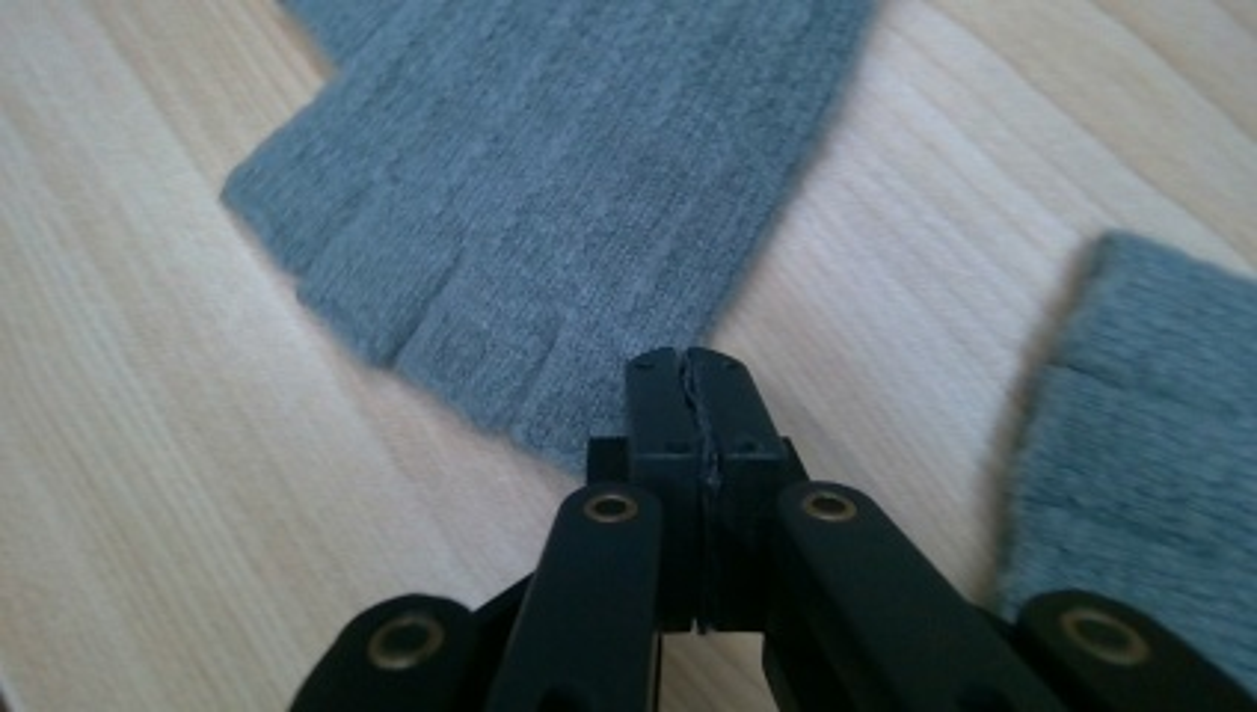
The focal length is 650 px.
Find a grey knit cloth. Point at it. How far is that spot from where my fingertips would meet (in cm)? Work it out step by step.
Where the fingertips would meet: at (678, 393), depth ≈ 11.2 cm
Grey knit cloth: at (511, 197), depth ≈ 12.1 cm
Ahead = object depth - fingertip depth = 12.1 - 11.2 = 0.9 cm
Right of the fingertips ≈ -3.1 cm
Down from the fingertips ≈ -3.6 cm
Straight-line distance = √(ahead² + right² + down²) = √(0.9² + (-3.1)² + (-3.6)²) = 4.8 cm
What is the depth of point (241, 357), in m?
0.121
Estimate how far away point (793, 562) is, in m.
0.064
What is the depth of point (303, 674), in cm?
11.1
